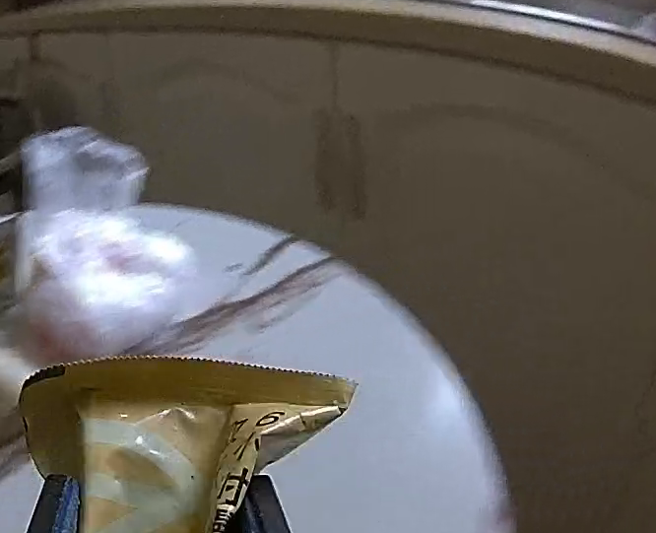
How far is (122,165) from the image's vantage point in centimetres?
35.8

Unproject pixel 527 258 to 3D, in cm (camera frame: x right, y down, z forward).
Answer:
(23.8, -1.5, 69.3)

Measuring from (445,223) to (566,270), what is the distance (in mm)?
160

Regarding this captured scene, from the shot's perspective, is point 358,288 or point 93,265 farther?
point 358,288

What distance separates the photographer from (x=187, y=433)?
0.113 metres

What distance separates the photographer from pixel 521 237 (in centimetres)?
68.6

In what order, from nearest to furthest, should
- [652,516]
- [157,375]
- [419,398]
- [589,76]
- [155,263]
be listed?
[157,375] < [419,398] < [155,263] < [589,76] < [652,516]

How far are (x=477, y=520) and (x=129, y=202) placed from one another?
0.272 metres

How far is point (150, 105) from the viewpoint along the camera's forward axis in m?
0.938

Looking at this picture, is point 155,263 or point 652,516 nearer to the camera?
point 155,263

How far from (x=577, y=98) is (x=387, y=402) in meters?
0.425

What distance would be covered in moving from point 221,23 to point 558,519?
0.867 meters

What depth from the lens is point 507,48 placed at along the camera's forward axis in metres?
0.581

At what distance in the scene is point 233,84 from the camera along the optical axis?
82.2 cm

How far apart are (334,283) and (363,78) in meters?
0.401

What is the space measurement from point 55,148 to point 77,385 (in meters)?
0.248

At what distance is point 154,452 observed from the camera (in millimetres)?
108

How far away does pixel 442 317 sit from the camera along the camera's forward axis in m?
0.816

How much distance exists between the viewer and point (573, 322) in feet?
2.271

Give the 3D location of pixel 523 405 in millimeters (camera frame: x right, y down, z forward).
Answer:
(277, 177, 794)

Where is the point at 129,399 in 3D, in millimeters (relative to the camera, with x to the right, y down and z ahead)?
(-39, 26, 114)

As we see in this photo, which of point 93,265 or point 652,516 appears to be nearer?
point 93,265

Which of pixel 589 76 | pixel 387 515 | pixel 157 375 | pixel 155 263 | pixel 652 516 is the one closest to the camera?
pixel 157 375
